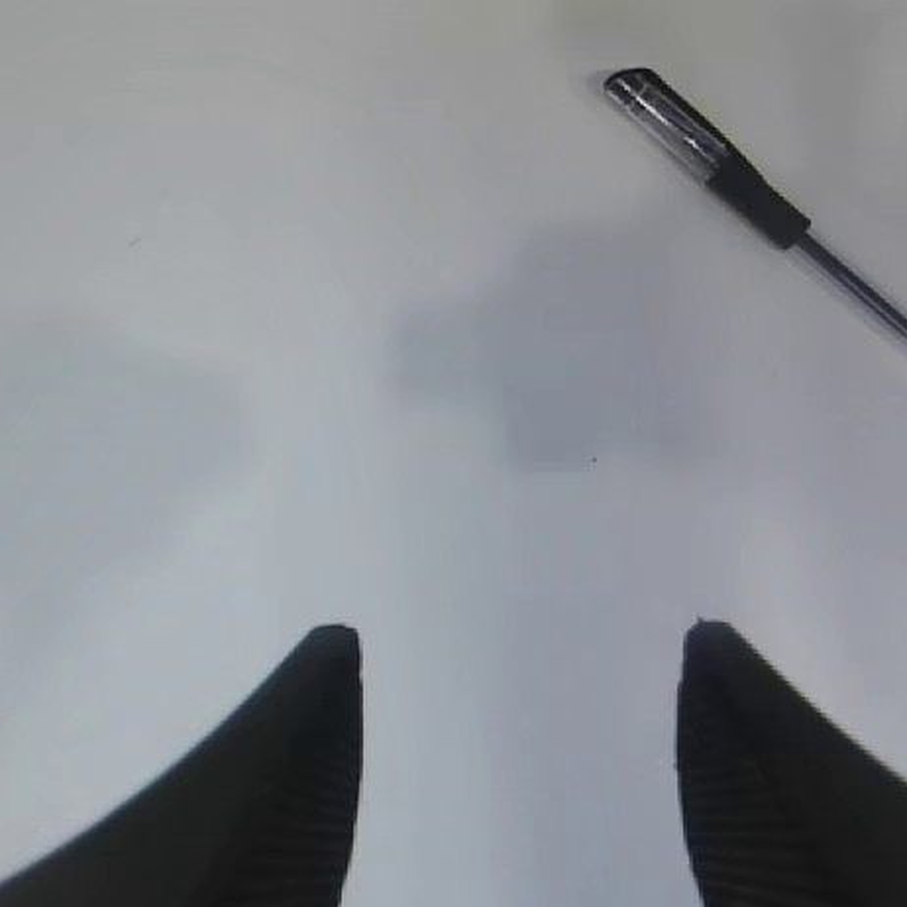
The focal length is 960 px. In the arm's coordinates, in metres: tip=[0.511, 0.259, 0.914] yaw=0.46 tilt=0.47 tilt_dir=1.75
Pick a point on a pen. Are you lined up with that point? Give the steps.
Pen: at (644, 97)
Spot straight below the gripper: (440, 599)
Offset right in the image ~ 0.054 m
Offset up in the image ~ 0.137 m
Image right, in the arm's axes = (cos(yaw), sin(yaw)) = (cos(0.46), sin(0.46)) = (0.896, 0.444)
Image up, in the arm's axes = (-sin(yaw), cos(yaw)) = (-0.444, 0.896)
Move = offset right * image right + offset up * image up = 0.054 * (0.896, 0.444) + 0.137 * (-0.444, 0.896) = (-0.012, 0.147) m
Target = tip + move = (0.511, 0.259) + (-0.012, 0.147) = (0.499, 0.406) m
Distance to move = sqrt((-0.012)**2 + 0.147**2) = 0.147 m
Lined up (within 0.02 m)? 0.147 >= 0.02, so no
